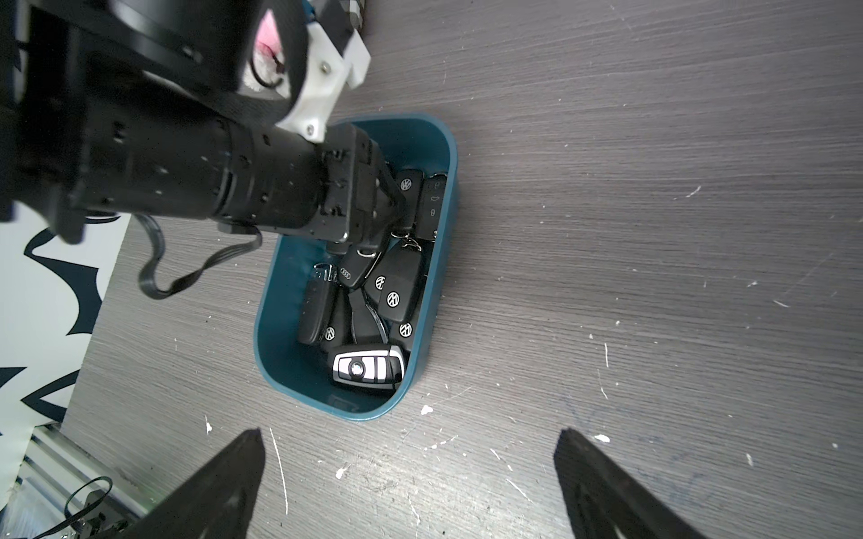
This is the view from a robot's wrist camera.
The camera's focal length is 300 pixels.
Query: Measure the sideways offset of the box @ (266, 326) from the jaws.
Result: left: 14.3 cm
Query: After a 25 cm push forward along its pointing axis, is the end effector still shy of the silver-faced key @ (369, 369)?
Result: no
Query: Does reaching the silver-faced key @ (369, 369) mean moving the hand left or right?
Result: left
Query: How far does the hand have to reach forward to get level with the box @ (266, 326)?
Result: about 16.5 cm
